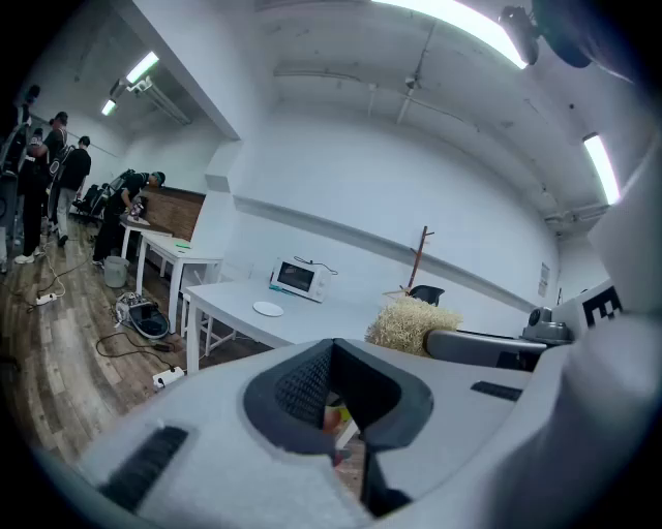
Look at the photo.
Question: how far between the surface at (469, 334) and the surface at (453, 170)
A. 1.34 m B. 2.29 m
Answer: B

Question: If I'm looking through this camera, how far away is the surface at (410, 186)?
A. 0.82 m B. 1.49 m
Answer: B

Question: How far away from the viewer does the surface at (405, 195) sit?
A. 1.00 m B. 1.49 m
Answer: B

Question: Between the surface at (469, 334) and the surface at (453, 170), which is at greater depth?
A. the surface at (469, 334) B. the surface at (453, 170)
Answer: B

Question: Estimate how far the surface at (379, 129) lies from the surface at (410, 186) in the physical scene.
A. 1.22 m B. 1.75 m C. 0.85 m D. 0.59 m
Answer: C

